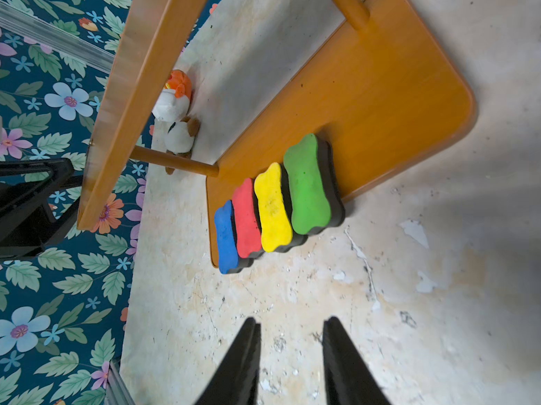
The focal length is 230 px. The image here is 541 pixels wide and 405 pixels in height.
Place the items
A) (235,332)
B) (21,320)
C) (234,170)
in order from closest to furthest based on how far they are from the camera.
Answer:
(235,332) < (234,170) < (21,320)

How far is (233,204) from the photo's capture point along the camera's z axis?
24.7 cm

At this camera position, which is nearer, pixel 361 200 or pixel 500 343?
pixel 500 343

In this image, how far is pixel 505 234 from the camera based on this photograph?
110mm

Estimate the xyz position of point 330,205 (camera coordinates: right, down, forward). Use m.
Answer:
(0.042, 0.002, 0.159)

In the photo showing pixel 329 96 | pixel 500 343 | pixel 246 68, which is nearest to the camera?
pixel 500 343

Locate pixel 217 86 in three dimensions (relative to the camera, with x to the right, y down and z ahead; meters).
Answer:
(-0.087, -0.183, 0.392)

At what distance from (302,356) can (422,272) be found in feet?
0.386

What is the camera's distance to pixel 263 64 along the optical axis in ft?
0.972

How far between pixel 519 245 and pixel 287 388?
191 mm

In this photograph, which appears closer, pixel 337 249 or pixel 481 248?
pixel 481 248

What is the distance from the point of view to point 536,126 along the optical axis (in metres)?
0.106

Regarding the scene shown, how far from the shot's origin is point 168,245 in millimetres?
460

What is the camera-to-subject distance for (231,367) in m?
0.069

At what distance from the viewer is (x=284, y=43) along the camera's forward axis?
267mm

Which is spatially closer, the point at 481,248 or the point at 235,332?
the point at 481,248

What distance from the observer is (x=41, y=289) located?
1.898ft

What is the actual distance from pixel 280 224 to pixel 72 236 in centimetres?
67.0

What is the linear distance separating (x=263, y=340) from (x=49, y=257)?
0.633 m

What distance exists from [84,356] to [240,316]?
606 millimetres

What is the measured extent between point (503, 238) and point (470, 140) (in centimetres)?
5.3

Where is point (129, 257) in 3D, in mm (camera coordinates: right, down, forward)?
(-401, 145, 697)

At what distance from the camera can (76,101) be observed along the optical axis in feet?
2.112
